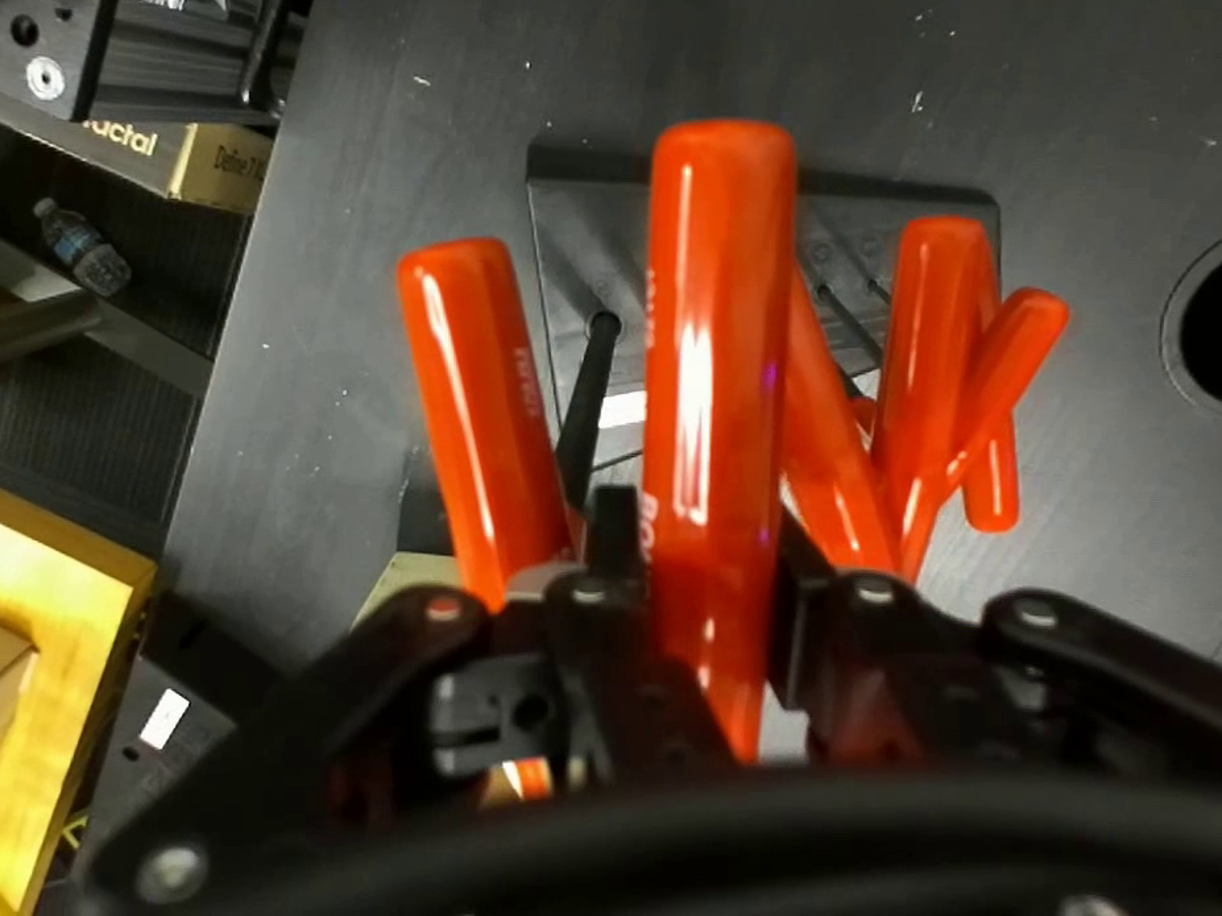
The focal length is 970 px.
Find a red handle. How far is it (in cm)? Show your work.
Position in the image: (719, 389)
Endpoints: (644, 438), (777, 442)
Apparent span = sqrt((777 - 644)^2 + (442 - 438)^2) = 133 px
True span ≈ 1.9 cm
Depth = focal length * true span / apparent span = 970 * 1.9 / 133 = 13.9 cm
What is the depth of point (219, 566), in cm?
52.7
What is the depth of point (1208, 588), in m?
0.45
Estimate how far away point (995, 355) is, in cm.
22.2
